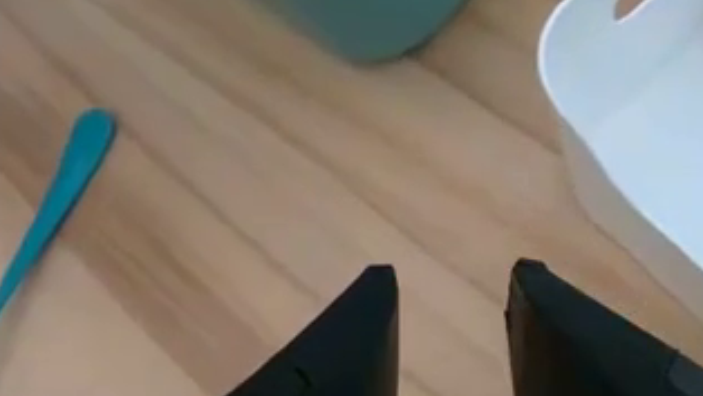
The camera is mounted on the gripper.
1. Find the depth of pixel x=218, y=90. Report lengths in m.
0.306
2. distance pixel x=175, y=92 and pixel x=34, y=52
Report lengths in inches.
3.2
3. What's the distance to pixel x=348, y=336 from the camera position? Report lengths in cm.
8.1
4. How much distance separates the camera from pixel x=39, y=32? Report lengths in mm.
346
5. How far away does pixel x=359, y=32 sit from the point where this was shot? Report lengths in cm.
25.4
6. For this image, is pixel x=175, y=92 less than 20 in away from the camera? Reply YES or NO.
YES
